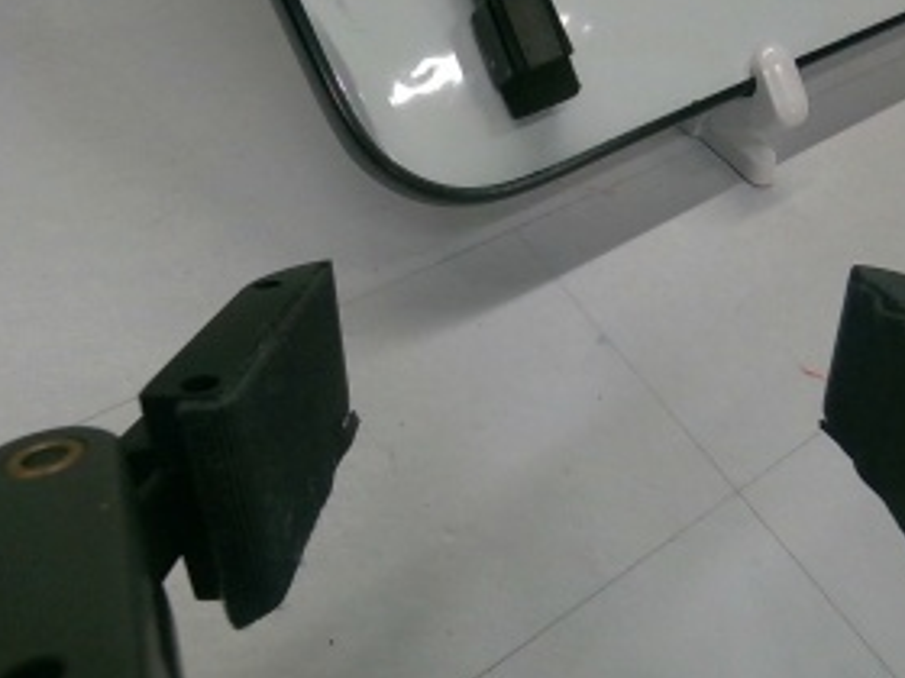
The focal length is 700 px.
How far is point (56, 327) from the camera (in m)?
0.165
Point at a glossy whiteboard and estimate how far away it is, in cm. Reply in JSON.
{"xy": [667, 43], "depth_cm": 17.8}
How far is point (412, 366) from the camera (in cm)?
16.9
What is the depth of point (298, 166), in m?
0.201
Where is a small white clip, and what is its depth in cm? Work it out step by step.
Position in the image: (738, 127)
Opposite edges: (725, 158), (801, 79)
Size in pixels = √((801 - 725)² + (158 - 79)²) = 110 px
Actual size ≈ 3.1 cm
Distance from the camera = focal length × actual size / size in pixels = 700 × 3.1 / 110 = 19.7 cm
